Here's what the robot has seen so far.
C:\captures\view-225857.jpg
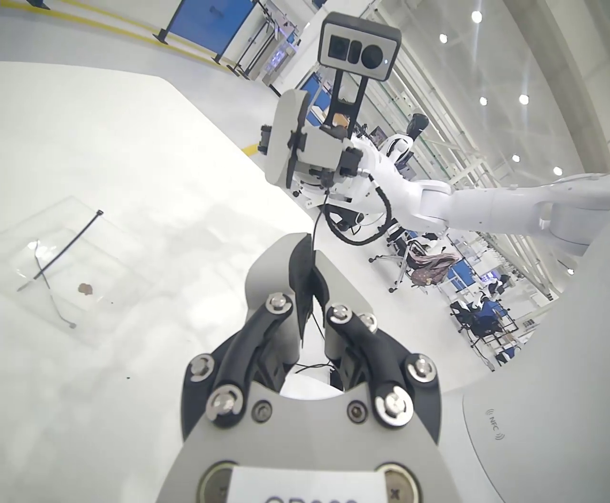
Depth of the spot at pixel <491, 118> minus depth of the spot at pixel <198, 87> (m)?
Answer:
About 1.67 m
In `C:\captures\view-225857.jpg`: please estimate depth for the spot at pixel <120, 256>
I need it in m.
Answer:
About 0.26 m
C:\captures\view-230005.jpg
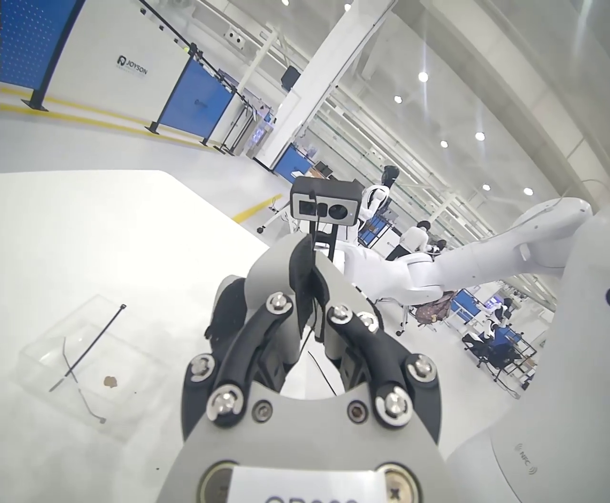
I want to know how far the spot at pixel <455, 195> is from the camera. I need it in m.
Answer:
About 5.14 m
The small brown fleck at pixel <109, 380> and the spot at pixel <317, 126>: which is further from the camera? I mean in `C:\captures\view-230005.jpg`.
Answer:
The spot at pixel <317, 126>
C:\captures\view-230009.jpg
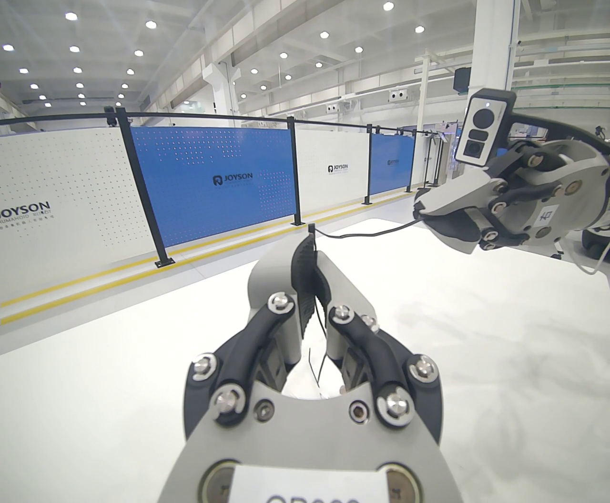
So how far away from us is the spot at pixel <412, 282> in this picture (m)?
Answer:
About 0.43 m
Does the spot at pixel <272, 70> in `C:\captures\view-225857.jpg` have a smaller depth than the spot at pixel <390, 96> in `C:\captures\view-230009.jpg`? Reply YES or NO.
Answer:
YES
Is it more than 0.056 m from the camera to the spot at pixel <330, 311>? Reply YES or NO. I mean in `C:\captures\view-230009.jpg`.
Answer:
YES
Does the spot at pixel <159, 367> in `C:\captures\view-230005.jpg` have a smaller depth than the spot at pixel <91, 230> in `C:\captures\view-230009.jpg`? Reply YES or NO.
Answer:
YES
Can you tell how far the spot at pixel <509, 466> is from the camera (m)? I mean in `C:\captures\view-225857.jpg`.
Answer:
About 0.23 m
